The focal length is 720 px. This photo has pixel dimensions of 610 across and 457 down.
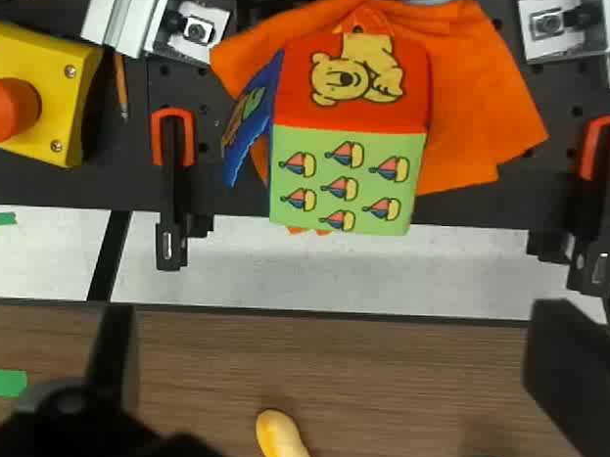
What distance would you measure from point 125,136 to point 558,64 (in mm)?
283

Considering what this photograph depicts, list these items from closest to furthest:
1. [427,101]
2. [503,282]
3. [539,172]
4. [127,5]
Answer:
[427,101]
[127,5]
[539,172]
[503,282]

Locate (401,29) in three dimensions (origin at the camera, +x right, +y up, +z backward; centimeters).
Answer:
(5.7, 12.0, -45.1)

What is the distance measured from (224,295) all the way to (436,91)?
0.81m

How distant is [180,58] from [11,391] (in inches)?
12.03

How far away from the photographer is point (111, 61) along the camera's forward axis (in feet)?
1.59

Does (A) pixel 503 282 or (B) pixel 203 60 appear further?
(A) pixel 503 282

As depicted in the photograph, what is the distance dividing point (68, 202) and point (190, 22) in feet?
0.53

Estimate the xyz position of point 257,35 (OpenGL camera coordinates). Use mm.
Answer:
(-31, 120, -450)

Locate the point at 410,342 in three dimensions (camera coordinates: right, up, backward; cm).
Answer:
(7.3, -8.1, -52.1)

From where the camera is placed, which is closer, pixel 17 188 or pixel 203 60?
pixel 203 60

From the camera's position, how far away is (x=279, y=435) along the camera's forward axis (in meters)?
0.53

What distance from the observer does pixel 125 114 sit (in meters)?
0.49

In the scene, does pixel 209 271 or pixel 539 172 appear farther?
pixel 209 271

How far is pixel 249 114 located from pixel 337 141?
3.19 inches

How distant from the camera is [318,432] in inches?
21.58

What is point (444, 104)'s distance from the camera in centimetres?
46.6

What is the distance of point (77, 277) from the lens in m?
1.28

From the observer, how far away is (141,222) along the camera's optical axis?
3.907ft

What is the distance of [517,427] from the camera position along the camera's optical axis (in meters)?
0.53

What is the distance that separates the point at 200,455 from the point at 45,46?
16.21 inches

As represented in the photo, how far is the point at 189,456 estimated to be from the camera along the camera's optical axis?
0.09m

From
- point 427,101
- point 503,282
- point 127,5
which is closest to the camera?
point 427,101
